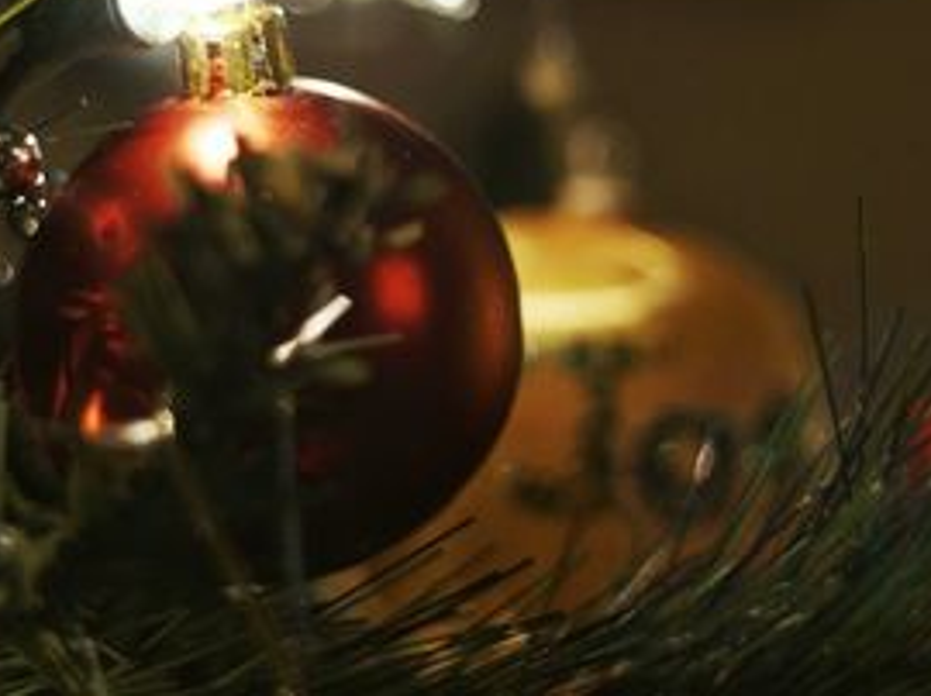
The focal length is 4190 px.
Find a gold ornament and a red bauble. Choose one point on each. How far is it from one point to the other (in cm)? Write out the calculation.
Gold ornament: at (625, 401), depth: about 62.3 cm
Red bauble: at (391, 298), depth: about 46.5 cm
Offset in the image plane: about 3.4 cm
Depth offset = 62.3 - 46.5 = 15.8 cm
Straight-line distance = sqrt(offset in the image plane^2 + depth offset^2) = sqrt(3.4^2 + 15.8^2) = 16.2 cm
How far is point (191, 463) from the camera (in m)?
0.41
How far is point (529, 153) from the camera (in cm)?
78.3
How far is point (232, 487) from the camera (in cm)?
41.5
